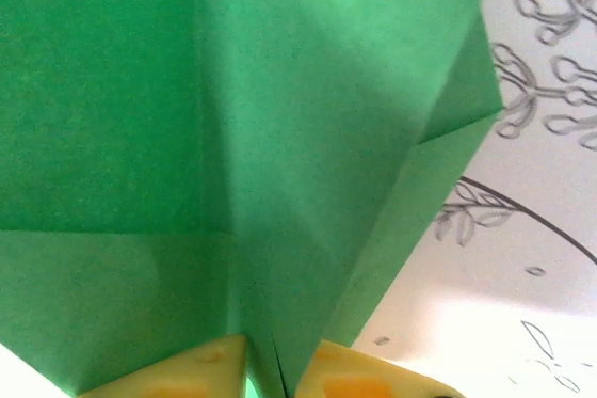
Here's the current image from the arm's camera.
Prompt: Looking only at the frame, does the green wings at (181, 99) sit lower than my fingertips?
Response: no

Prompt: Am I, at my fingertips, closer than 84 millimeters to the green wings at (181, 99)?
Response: yes

